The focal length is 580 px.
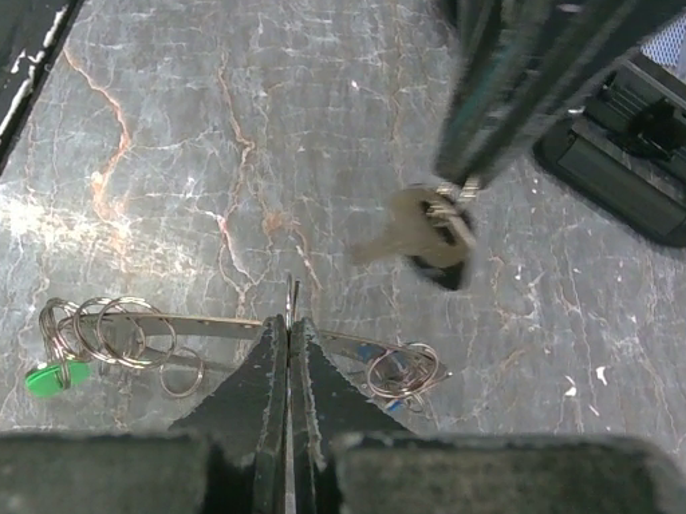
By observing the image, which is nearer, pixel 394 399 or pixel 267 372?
pixel 267 372

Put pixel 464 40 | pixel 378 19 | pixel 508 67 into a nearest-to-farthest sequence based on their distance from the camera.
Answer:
pixel 508 67, pixel 464 40, pixel 378 19

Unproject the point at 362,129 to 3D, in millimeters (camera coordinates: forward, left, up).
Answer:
(347, -11, 76)

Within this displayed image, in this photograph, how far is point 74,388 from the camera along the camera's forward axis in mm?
255

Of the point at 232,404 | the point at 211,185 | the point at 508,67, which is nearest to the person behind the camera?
the point at 232,404

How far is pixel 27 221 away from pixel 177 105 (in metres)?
0.10

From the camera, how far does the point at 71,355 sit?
10.03 inches

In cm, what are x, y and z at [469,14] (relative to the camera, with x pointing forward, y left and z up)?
(14.3, -3.0, 5.9)

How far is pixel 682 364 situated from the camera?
378 mm

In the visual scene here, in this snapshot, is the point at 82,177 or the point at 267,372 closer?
the point at 267,372

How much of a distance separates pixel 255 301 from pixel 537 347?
0.552 feet

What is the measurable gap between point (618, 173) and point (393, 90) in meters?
0.15

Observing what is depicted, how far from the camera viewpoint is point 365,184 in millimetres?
337

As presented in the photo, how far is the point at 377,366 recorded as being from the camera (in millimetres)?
308

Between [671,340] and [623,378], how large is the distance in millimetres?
48

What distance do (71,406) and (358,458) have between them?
25.7cm

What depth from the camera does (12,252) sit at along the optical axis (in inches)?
10.30

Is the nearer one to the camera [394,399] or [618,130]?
[394,399]

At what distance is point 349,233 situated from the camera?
32.4 cm

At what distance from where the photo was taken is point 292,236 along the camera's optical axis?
0.31m

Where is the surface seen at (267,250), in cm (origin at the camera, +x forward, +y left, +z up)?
(30.5, 4.1, 0.3)

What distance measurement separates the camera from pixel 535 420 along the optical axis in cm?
33.1

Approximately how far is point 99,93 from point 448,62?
21.8 cm
